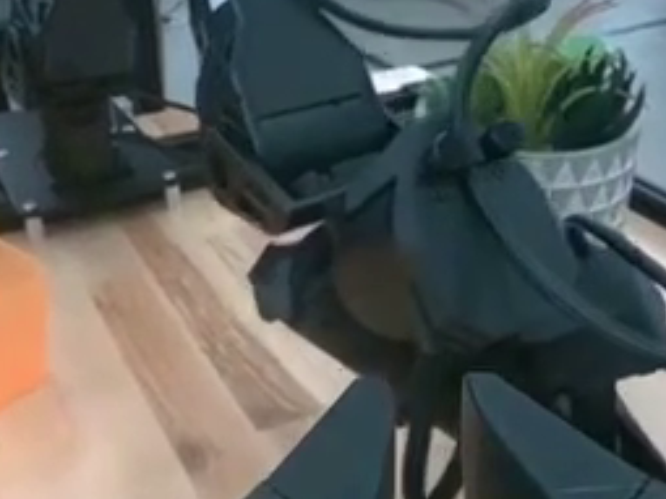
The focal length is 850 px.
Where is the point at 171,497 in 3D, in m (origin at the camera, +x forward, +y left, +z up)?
(0.403, 0.077, -0.118)

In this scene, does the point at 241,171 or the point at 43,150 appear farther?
the point at 43,150

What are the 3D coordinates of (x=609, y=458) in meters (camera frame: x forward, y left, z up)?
(0.079, -0.026, -0.020)

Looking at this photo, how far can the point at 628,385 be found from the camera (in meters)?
0.470

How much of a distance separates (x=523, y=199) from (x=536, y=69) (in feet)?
0.597

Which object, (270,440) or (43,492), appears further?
(270,440)

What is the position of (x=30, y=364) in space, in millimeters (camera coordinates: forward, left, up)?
(463, 165, -63)

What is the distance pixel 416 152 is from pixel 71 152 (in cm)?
41.7

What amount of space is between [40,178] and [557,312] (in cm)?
47.8

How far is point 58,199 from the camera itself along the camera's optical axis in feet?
2.058

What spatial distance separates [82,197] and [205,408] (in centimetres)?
24.6

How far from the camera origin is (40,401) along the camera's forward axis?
464mm

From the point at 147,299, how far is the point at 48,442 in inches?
5.37

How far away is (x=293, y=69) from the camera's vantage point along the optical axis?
347mm

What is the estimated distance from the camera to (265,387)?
0.472 meters

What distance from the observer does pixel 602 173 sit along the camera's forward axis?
0.457m

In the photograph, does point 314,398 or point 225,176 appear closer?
point 225,176

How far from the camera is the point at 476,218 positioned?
0.944 ft

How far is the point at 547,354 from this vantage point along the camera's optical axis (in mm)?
289

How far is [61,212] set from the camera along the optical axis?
2.058ft

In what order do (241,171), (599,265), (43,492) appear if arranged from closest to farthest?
1. (599,265)
2. (241,171)
3. (43,492)

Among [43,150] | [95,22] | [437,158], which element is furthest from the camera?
[43,150]

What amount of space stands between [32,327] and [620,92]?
13.61 inches
